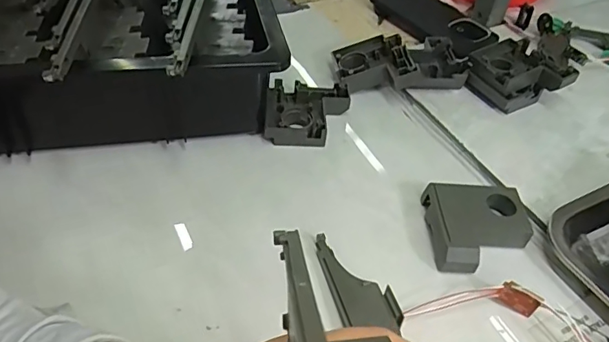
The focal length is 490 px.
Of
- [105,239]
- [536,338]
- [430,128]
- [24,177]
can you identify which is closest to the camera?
[536,338]

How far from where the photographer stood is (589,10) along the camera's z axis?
68.7 centimetres

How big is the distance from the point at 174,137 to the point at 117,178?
2.45 inches

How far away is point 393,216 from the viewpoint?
40.6 cm

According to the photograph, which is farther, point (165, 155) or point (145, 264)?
point (165, 155)

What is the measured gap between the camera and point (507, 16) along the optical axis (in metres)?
0.647

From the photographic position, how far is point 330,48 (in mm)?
577

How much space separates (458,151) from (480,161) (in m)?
0.021

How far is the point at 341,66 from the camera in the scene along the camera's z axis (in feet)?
1.728

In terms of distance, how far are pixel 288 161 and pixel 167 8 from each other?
16.5cm

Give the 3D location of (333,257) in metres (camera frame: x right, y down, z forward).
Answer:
(0.022, 0.064, 0.366)

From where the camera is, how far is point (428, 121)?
0.505 m

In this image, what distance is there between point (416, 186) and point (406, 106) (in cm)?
12.1

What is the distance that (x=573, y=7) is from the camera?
68.2 cm

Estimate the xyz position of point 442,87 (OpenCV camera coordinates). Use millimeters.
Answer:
(151, -92, 538)

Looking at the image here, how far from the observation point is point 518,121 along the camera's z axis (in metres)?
0.505

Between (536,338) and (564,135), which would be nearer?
(536,338)

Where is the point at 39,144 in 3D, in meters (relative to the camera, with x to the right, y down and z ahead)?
(-0.230, -0.023, 0.428)

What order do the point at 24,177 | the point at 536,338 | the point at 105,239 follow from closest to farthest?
the point at 536,338 → the point at 105,239 → the point at 24,177

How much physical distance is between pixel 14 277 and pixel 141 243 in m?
0.088

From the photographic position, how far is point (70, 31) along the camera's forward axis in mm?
361

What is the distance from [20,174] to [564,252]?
0.446 meters
